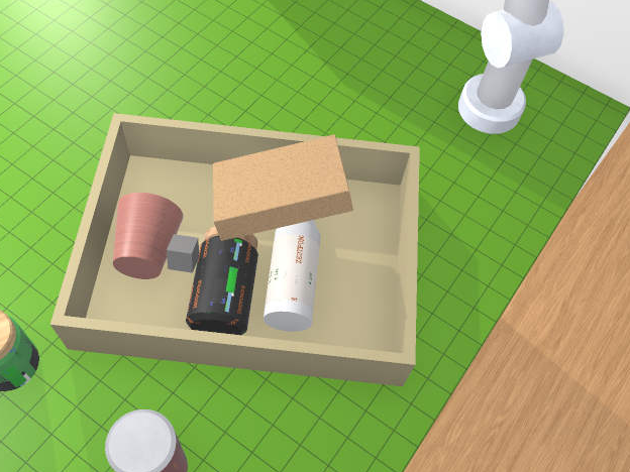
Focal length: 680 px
Q1. distance the bottle at x=293, y=277 and the can at x=146, y=454
A1. 26.6 cm

Q2. Depth reading at the cup at x=143, y=234?
A2. 79.9 cm

Q3. Now find how far the box at x=280, y=188 is from the cup at x=143, y=234.
A3. 16.9 cm

